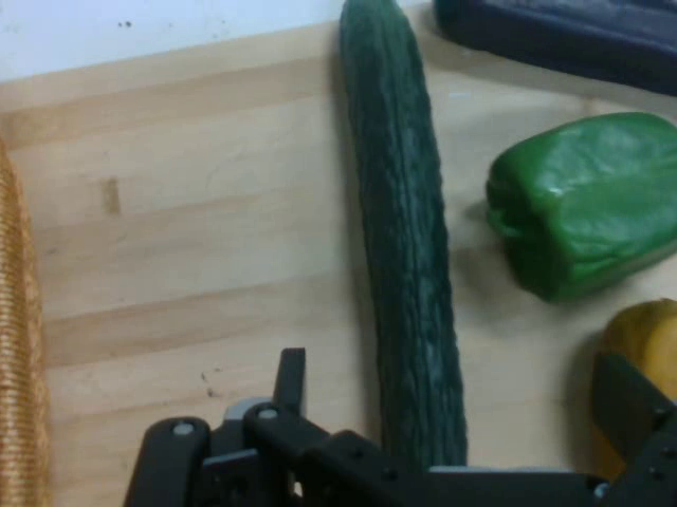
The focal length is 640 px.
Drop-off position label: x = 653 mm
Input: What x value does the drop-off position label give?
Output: The label gives an x value of 653 mm.
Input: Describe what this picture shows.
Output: A black gripper is held over a light wooden surface with a long dark green cucumber, a green bell pepper, a dark purple object, a yellowish item and the edge of something woven.
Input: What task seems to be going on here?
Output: Picking up or sorting vegetables
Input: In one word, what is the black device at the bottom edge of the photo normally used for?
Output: Gripping
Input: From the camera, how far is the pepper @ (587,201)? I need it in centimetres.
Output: That's 25.6 centimeters.
